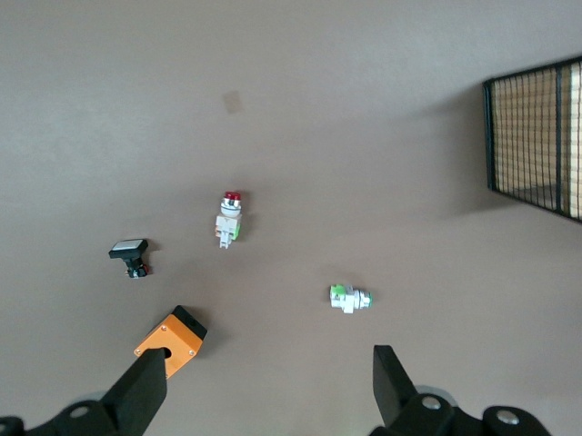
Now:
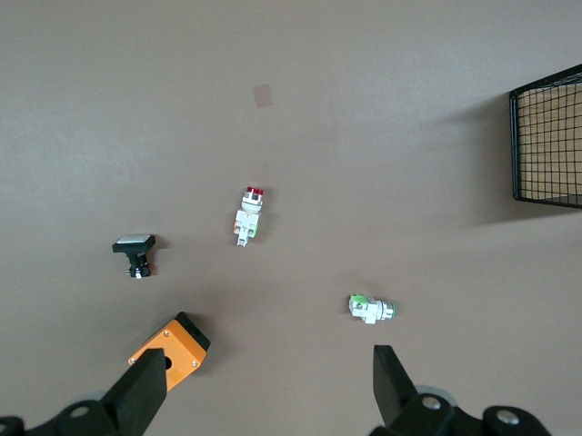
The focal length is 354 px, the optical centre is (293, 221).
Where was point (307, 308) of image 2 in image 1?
[292, 298]
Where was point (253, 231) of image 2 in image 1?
[233, 234]
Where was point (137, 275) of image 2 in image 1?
[135, 276]
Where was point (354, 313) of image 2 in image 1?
[333, 304]
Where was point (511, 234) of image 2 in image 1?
[486, 223]
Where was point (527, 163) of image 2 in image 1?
[501, 154]
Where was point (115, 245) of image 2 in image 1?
[111, 252]
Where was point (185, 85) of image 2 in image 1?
[158, 97]
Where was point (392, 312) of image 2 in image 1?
[369, 300]
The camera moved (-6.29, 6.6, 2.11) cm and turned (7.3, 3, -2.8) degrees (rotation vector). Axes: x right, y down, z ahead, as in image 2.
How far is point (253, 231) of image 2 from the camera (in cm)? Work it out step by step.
In image 1: (233, 234)
Lens distortion: small
With the camera's turn undone = (233, 234) rotated by (-7.3, -3, 2.8) degrees = (211, 276)
Disparity in y = 276 − 231 = 45 px
Pixels from centre = 276 − 221 = 55 px
Depth = (focal length × move down − pixels from centre × move ahead) ÷ disparity = (354 × 6.6 − 55 × 2.11) ÷ 45 = (2336.4 − 116.05) ÷ 45 = 2220.35 ÷ 45 = 49.3 cm
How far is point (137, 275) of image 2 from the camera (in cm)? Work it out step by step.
In image 1: (135, 276)
Lens distortion: small
With the camera's turn undone = (135, 276) rotated by (-7.3, -3, 2.8) degrees = (104, 317)
Disparity in y = 317 − 275 = 42 px
Pixels from centre = 317 − 221 = 96 px
Depth = (focal length × move down − pixels from centre × move ahead) ÷ disparity = (354 × 6.6 − 96 × 2.11) ÷ 42 = (2336.4 − 202.56) ÷ 42 = 2133.84 ÷ 42 = 50.8 cm
